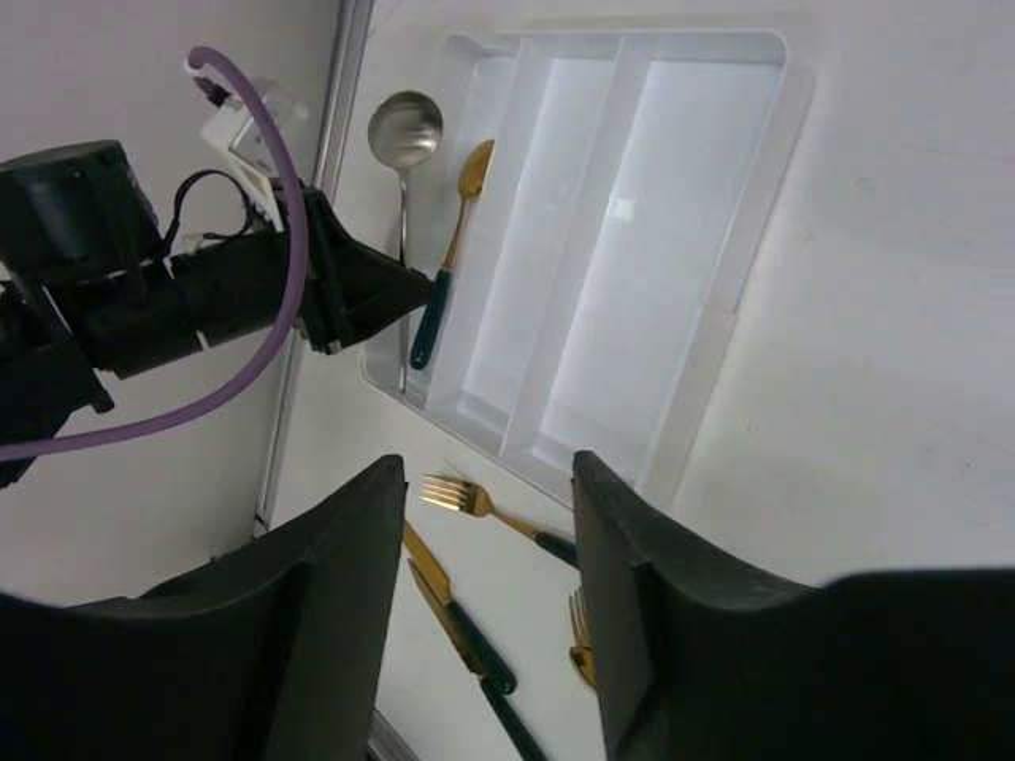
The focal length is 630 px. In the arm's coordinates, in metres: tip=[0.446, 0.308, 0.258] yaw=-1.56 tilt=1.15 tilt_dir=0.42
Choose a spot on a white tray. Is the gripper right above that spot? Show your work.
White tray: at (758, 222)
Where the gripper would land: (802, 457)
Gap right in the picture ≈ -0.009 m
Gap up in the picture ≈ 0.121 m
Picture right, in the arm's axes = (cos(yaw), sin(yaw)) = (cos(-1.56), sin(-1.56)) = (0.011, -1.000)
Picture up, in the arm's axes = (-sin(yaw), cos(yaw)) = (1.000, 0.011)
Move = gap right · picture right + gap up · picture up = -0.009 · (0.011, -1.000) + 0.121 · (1.000, 0.011) = (0.121, 0.010) m
New position = tip + move = (0.446, 0.308) + (0.121, 0.010) = (0.567, 0.318) m
Distance to move = √(0.121² + 0.010²) = 0.121 m
Lined up (within 0.02 m)? 0.121 ≥ 0.02, so no
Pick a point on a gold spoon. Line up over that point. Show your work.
Gold spoon: at (467, 194)
Where the gripper would land: (802, 457)
Gap right in the picture ≈ -0.214 m
Gap up in the picture ≈ 0.195 m
Picture right, in the arm's axes = (cos(yaw), sin(yaw)) = (cos(-1.56), sin(-1.56)) = (0.011, -1.000)
Picture up, in the arm's axes = (-sin(yaw), cos(yaw)) = (1.000, 0.011)
Move = gap right · picture right + gap up · picture up = -0.214 · (0.011, -1.000) + 0.195 · (1.000, 0.011) = (0.193, 0.216) m
New position = tip + move = (0.446, 0.308) + (0.193, 0.216) = (0.639, 0.524) m
Distance to move = √(0.193² + 0.216²) = 0.290 m
Already lined up (within 0.02 m)? 0.290 ≥ 0.02, so no
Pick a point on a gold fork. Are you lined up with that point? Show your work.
Gold fork: at (476, 500)
Where the gripper would land: (802, 457)
Gap right in the picture ≈ -0.233 m
Gap up in the picture ≈ -0.027 m
Picture right, in the arm's axes = (cos(yaw), sin(yaw)) = (cos(-1.56), sin(-1.56)) = (0.011, -1.000)
Picture up, in the arm's axes = (-sin(yaw), cos(yaw)) = (1.000, 0.011)
Move = gap right · picture right + gap up · picture up = -0.233 · (0.011, -1.000) + (-0.027) · (1.000, 0.011) = (-0.030, 0.233) m
New position = tip + move = (0.446, 0.308) + (-0.030, 0.233) = (0.416, 0.541) m
Distance to move = √((-0.030)² + 0.233²) = 0.235 m
Lined up (within 0.02 m)? 0.235 ≥ 0.02, so no
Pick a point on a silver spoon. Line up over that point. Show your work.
Silver spoon: at (405, 127)
Where the gripper would land: (802, 457)
Gap right in the picture ≈ -0.188 m
Gap up in the picture ≈ 0.207 m
Picture right, in the arm's axes = (cos(yaw), sin(yaw)) = (cos(-1.56), sin(-1.56)) = (0.011, -1.000)
Picture up, in the arm's axes = (-sin(yaw), cos(yaw)) = (1.000, 0.011)
Move = gap right · picture right + gap up · picture up = -0.188 · (0.011, -1.000) + 0.207 · (1.000, 0.011) = (0.205, 0.190) m
New position = tip + move = (0.446, 0.308) + (0.205, 0.190) = (0.651, 0.498) m
Distance to move = √(0.205² + 0.190²) = 0.280 m
Already lined up (within 0.02 m)? 0.280 ≥ 0.02, so no
